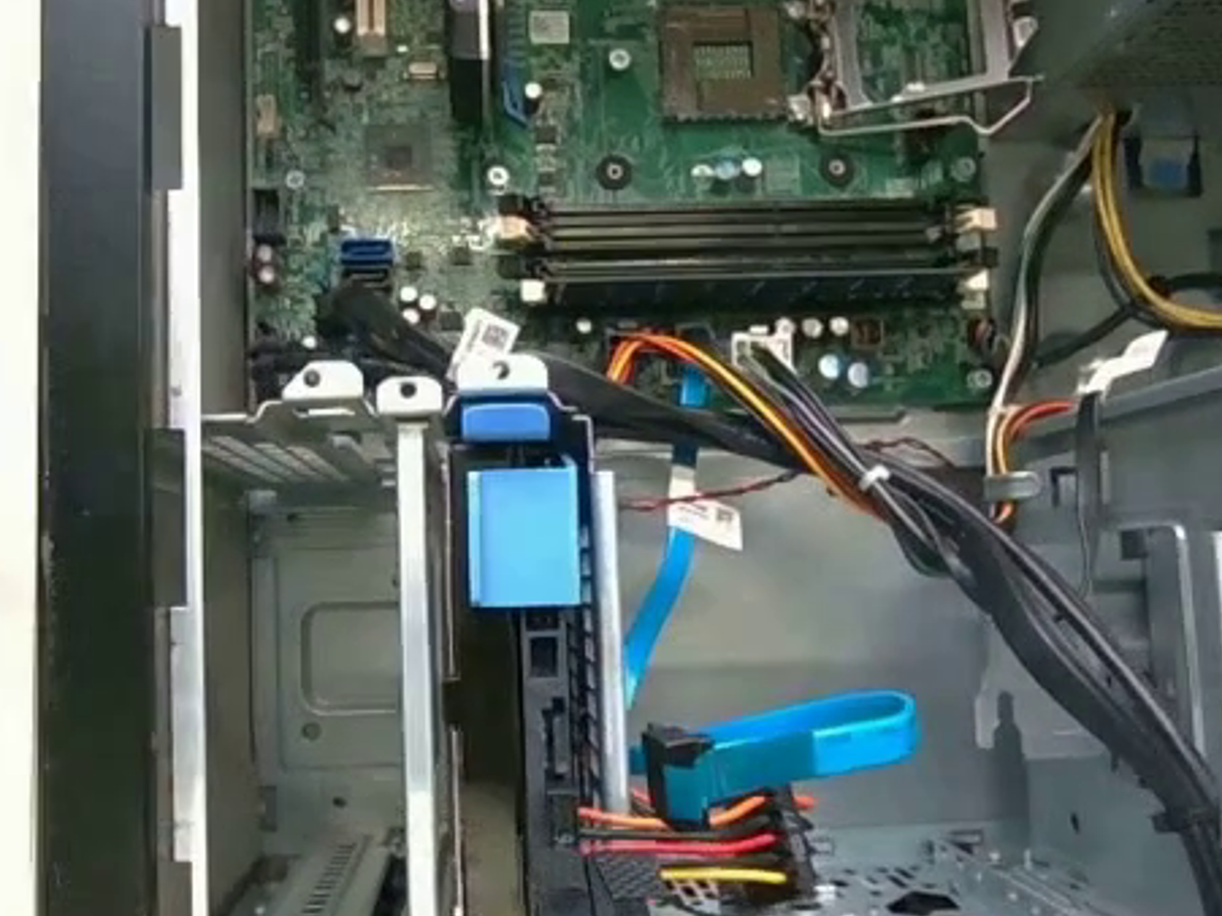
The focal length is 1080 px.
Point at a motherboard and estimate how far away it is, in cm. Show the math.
Pixel: (594, 79)
Opposite edges: (252, 106), (976, 115)
Apparent size = √((976 − 252)² + (115 − 106)²) = 724 px
True size ≈ 23.9 cm
Distance from the camera = focal length × true size / apparent size = 1080 × 23.9 / 724 = 35.7 cm
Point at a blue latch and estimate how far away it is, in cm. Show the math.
Pixel: (854, 730)
Opposite edges: (648, 779), (920, 733)
Apparent size = √((920 − 648)² + (779 − 733)²) = 276 px
True size ≈ 5.7 cm
Distance from the camera = focal length × true size / apparent size = 1080 × 5.7 / 276 = 22.3 cm
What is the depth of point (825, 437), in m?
0.298
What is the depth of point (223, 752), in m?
0.299
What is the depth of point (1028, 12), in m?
0.342
